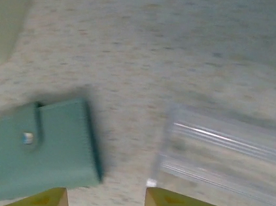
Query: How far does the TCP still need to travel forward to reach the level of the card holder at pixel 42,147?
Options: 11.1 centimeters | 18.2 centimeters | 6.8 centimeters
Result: 11.1 centimeters
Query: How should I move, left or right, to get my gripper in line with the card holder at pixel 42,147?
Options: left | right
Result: left
